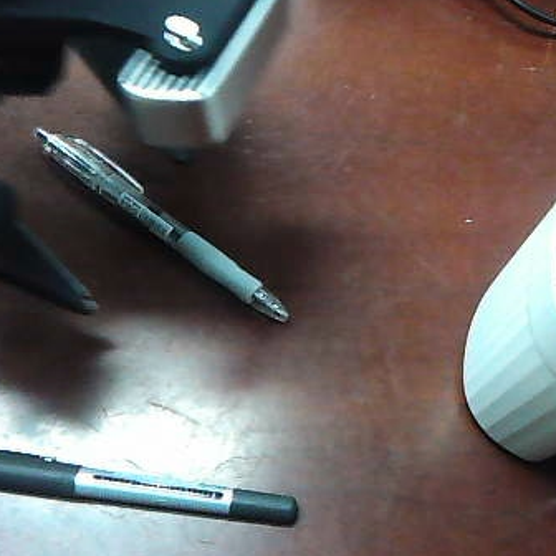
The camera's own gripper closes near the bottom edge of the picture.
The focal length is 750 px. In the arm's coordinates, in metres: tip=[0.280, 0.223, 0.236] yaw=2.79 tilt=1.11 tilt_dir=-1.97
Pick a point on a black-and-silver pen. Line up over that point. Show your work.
Black-and-silver pen: at (105, 484)
Spot straight below the gripper: below the picture
Error right in the picture ≈ -0.064 m
Error up in the picture ≈ 0.051 m
Picture right, in the arm's axes = (cos(yaw), sin(yaw)) = (cos(2.79), sin(2.79)) = (-0.939, 0.344)
Picture up, in the arm's axes = (-sin(yaw), cos(yaw)) = (-0.344, -0.939)
Move = error right · picture right + error up · picture up = -0.064 · (-0.939, 0.344) + 0.051 · (-0.344, -0.939) = (0.043, -0.070) m
Target = tip + move = (0.280, 0.223) + (0.043, -0.070) = (0.323, 0.153) m
Distance to move = √(0.043² + (-0.070)²) = 0.082 m
Lined up to begin with (within 0.02 m)? 0.082 ≥ 0.02, so no
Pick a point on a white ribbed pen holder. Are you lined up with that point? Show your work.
White ribbed pen holder: at (550, 346)
Spot straight below the gripper: below the picture
Error right in the picture ≈ 0.081 m
Error up in the picture ≈ 0.079 m
Picture right, in the arm's axes = (cos(yaw), sin(yaw)) = (cos(2.79), sin(2.79)) = (-0.939, 0.344)
Picture up, in the arm's axes = (-sin(yaw), cos(yaw)) = (-0.344, -0.939)
Move = error right · picture right + error up · picture up = 0.081 · (-0.939, 0.344) + 0.079 · (-0.344, -0.939) = (-0.103, -0.046) m
Target = tip + move = (0.280, 0.223) + (-0.103, -0.046) = (0.177, 0.177) m
Distance to move = √((-0.103)² + (-0.046)²) = 0.113 m
Lined up (within 0.02 m)? 0.113 ≥ 0.02, so no
